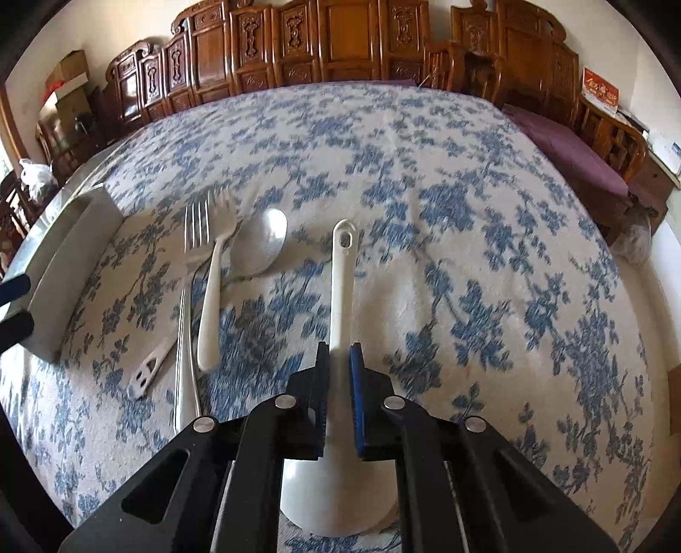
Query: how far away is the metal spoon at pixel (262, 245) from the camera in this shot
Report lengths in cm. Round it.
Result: 17 centimeters
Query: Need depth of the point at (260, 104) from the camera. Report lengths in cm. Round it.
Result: 42 centimeters
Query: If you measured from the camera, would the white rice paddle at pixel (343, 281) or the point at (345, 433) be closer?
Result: the point at (345, 433)
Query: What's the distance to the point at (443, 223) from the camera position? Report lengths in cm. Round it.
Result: 18 centimeters
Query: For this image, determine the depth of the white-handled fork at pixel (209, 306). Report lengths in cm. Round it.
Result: 15 centimeters
